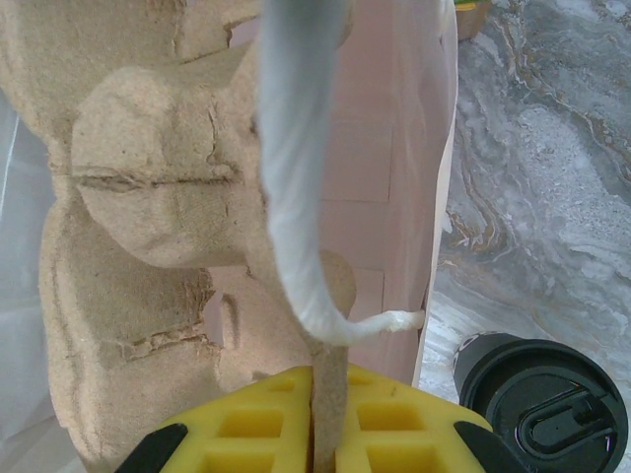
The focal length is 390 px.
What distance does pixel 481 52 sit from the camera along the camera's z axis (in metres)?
0.343

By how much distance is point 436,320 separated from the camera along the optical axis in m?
0.338

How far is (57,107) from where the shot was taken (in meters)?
0.094

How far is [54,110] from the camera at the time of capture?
0.093 metres

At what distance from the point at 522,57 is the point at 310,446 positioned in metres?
0.383

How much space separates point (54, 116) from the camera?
9.3cm

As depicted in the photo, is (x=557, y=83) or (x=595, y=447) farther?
(x=557, y=83)

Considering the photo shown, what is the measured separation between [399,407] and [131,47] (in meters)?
0.110

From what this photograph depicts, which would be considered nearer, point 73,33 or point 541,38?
point 73,33

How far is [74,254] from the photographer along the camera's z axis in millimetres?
101

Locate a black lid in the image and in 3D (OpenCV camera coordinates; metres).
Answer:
[540, 404], at (0.123, 0.092, 0.210)

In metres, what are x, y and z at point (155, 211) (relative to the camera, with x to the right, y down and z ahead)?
(-0.031, -0.005, 0.074)

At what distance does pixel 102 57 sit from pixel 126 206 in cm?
5.0

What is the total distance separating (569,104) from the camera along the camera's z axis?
33.0 centimetres

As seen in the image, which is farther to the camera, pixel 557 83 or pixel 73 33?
pixel 557 83

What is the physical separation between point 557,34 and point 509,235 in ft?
0.594

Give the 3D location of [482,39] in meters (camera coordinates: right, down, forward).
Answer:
(0.149, -0.178, 0.343)

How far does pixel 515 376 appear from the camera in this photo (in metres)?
0.213
